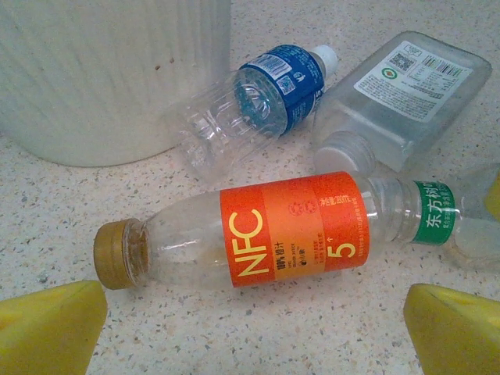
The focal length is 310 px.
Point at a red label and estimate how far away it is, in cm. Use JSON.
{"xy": [299, 226], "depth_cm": 15.7}
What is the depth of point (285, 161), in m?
0.254
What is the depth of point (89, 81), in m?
0.180
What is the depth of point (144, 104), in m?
0.208
